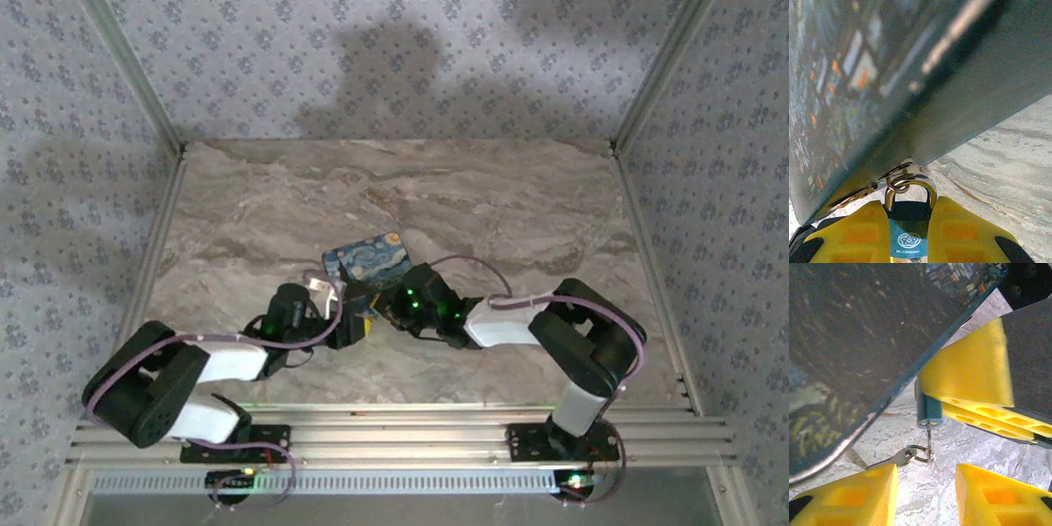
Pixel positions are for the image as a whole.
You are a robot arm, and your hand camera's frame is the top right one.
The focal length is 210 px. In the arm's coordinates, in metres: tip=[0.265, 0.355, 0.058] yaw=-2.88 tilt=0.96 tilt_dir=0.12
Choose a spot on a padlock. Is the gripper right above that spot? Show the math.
Padlock: at (910, 237)
Going straight down, the gripper lands at: (908, 212)
Offset right in the picture ≈ 0.004 m
Offset up in the picture ≈ -0.009 m
Picture right, in the arm's axes = (cos(yaw), sin(yaw)) = (cos(-2.88), sin(-2.88)) = (-0.966, -0.259)
Picture up, in the arm's axes = (-sin(yaw), cos(yaw)) = (0.259, -0.966)
Move = offset right × picture right + offset up × picture up = 0.004 × (-0.966, -0.259) + (-0.009) × (0.259, -0.966) = (-0.006, 0.008) m
New position = tip + move = (0.265, 0.355) + (-0.006, 0.008) = (0.259, 0.363) m
Length of the move = √((-0.006)² + 0.008²) = 0.010 m
Lined up (within 0.02 m)? 0.010 < 0.02, so yes
